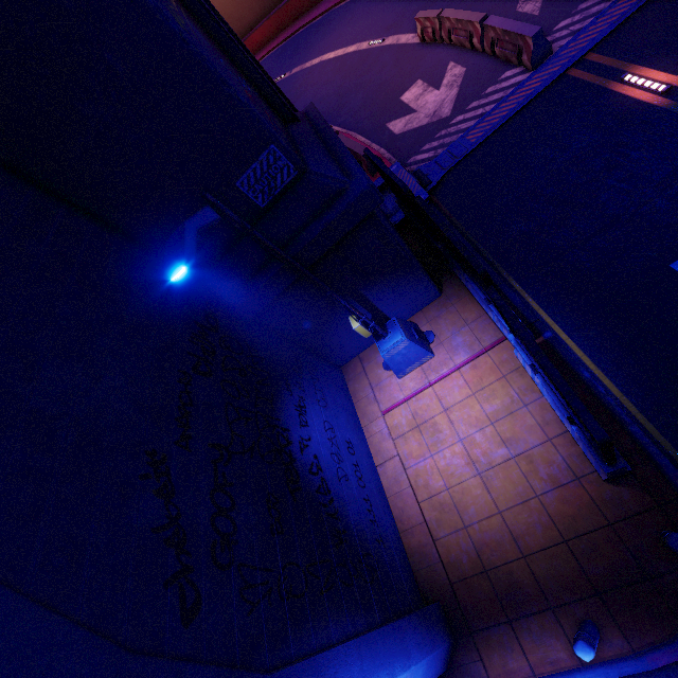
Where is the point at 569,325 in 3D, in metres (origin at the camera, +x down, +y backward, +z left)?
(-0.26, -6.70, -4.56)

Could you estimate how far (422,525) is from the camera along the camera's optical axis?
22.2 ft

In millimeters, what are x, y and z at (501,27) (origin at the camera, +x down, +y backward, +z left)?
(-9282, -10086, -4838)

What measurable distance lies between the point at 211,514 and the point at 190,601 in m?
0.86

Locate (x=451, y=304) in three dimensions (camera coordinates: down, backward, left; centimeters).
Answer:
(-84, -827, -275)

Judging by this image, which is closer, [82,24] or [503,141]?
[82,24]

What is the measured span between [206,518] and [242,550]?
60cm

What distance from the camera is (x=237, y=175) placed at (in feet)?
18.2

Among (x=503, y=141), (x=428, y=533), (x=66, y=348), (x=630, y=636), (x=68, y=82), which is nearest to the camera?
(x=66, y=348)

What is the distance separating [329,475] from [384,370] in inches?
129

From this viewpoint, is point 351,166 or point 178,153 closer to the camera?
point 178,153

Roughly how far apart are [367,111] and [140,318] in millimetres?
14270

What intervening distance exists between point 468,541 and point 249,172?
752cm

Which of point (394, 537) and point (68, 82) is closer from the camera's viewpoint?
point (68, 82)

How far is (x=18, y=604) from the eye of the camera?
7.40 feet

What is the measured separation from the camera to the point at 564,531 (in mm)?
5434

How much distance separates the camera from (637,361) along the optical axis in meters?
5.85

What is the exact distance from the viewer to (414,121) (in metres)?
12.4

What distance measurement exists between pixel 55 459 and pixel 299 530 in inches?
126

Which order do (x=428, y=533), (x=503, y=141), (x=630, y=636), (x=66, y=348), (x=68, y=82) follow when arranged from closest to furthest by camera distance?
1. (x=66, y=348)
2. (x=68, y=82)
3. (x=630, y=636)
4. (x=428, y=533)
5. (x=503, y=141)

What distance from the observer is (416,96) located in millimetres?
12875

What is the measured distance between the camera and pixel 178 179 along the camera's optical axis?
17.6 feet

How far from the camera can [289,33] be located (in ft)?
86.0
